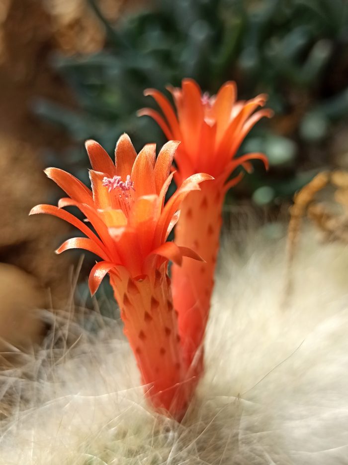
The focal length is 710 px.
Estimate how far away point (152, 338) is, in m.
0.154
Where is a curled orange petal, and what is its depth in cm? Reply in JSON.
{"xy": [83, 245], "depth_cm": 14.3}
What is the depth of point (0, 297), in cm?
21.7
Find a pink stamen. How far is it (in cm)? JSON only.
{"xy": [118, 183], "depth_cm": 14.5}
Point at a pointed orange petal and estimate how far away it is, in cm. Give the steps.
Pixel: (191, 117)
Opposite edges: (191, 79), (194, 165)
Apparent size = √((194 − 191)² + (165 − 79)²) = 86 px
Real size ≈ 2.0 cm
Depth = focal length × real size / apparent size = 710 × 2.0 / 86 = 16.5 cm
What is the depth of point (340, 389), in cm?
18.1
